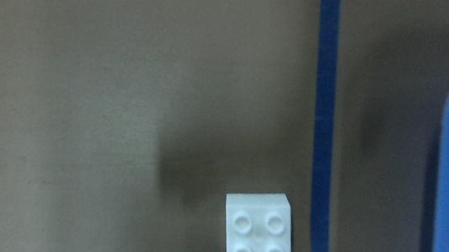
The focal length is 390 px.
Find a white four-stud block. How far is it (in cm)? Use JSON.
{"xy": [259, 218], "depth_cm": 20.4}
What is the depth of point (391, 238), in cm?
21.9
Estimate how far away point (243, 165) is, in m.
0.220
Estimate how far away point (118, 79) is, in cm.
21.8
